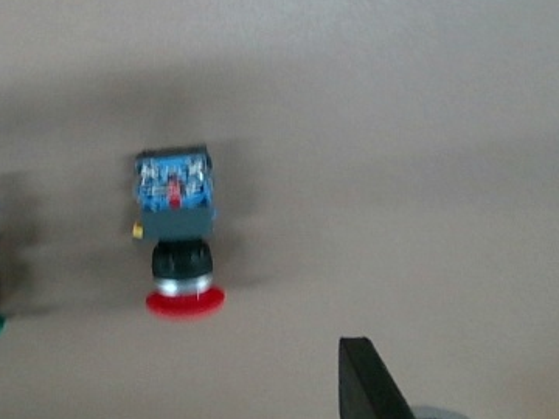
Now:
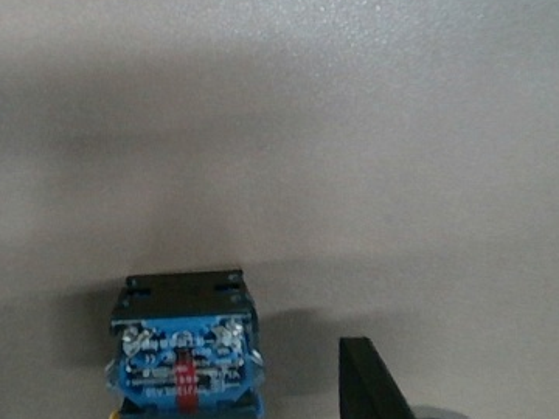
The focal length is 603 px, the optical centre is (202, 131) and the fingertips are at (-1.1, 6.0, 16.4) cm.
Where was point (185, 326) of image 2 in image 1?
[173, 162]
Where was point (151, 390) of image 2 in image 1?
[156, 198]
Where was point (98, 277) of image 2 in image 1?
[127, 150]
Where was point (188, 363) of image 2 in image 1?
[174, 183]
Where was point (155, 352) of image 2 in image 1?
[158, 178]
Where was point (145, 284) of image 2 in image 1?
[153, 150]
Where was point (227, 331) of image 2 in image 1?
[194, 164]
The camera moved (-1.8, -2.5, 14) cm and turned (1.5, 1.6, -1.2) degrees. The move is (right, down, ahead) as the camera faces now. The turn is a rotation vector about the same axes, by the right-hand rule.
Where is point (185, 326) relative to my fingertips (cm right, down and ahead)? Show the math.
Same point in image 1: (173, 162)
Lens distortion: small
Corrected for the turn = (173, 162) rotated by (-1.5, -1.6, 1.2) degrees = (155, 177)
Shift in y = 177 − 326 = -149 px
Pixels from centre = 177 − 131 = 46 px
Depth = (focal length × move down − pixels from centre × move ahead) ÷ shift = (603 × (-2.5) − 46 × 14) ÷ (-149) = (-1507.5 − 644) ÷ (-149) = -2151.5 ÷ (-149) = 14.4 cm
Right of the camera = (x − centre x) × depth ÷ focal length = (185 − 202) × 14.4 ÷ 603 = -0.4 cm
Down from the camera = (y − centre y) × depth ÷ focal length = (326 − 131) × 14.4 ÷ 603 = 4.7 cm
From the fingertips = (right, down, depth) − fingertips = (-0.4, 4.7, 14.4) − (-1.1, 6.0, 16.4) = (0.7, -1.3, -2.0) cm
Is that point where the fingertips would close? maybe
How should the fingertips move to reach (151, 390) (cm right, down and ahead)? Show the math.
Same point in image 1: (156, 198)
Lens distortion: small
Corrected for the turn = (156, 198) rotated by (-1.5, -1.6, 1.2) degrees = (137, 213)
Shift in y = 213 − 390 = -177 px
Pixels from centre = 213 − 131 = 82 px
Depth = (focal length × move down − pixels from centre × move ahead) ÷ shift = (603 × (-2.5) − 82 × 14) ÷ (-177) = (-1507.5 − 1148) ÷ (-177) = -2655.5 ÷ (-177) = 15.0 cm
Right of the camera = (x − centre x) × depth ÷ focal length = (151 − 202) × 15.0 ÷ 603 = -1.3 cm
Down from the camera = (y − centre y) × depth ÷ focal length = (390 − 131) × 15.0 ÷ 603 = 6.4 cm
From the fingertips = (right, down, depth) − fingertips = (-1.3, 6.4, 15.0) − (-1.1, 6.0, 16.4) = (-0.2, 0.4, -1.4) cm
Is that point where the fingertips would close? yes
